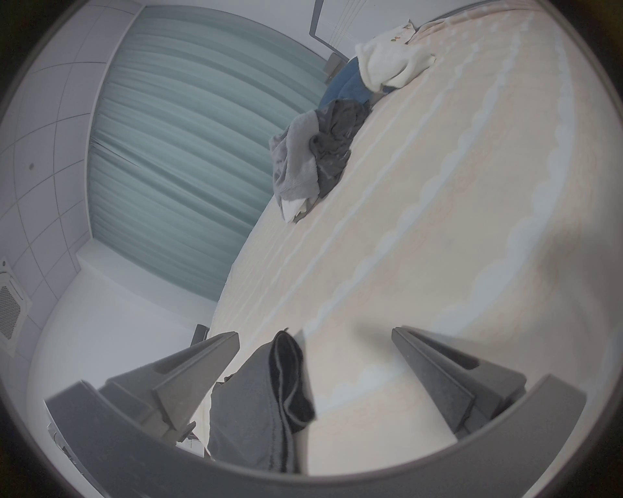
[request] How far away from the viewer does point (439, 180) sit (cm)?
[reply] The depth is 10.5 cm.
[request] Could you estimate how far point (448, 260) is from the camera (cm)?
[reply] About 8.2 cm.
[request] Estimate the distance from the camera to point (372, 168). Answer in cm.
[reply] 19.6 cm, roughly.
[request] Quick one: depth of point (179, 206) (cm)?
[reply] 153.1 cm from the camera.
[request] Does point (237, 135) appear closer to the camera than point (287, 215) in this picture?
[reply] no
[request] Give the depth of point (427, 117) relative to the camera. Answer in cm.
[reply] The depth is 13.8 cm.
[request] how far point (287, 215) from point (372, 168)
Answer in cm.
[reply] approx 20.0 cm
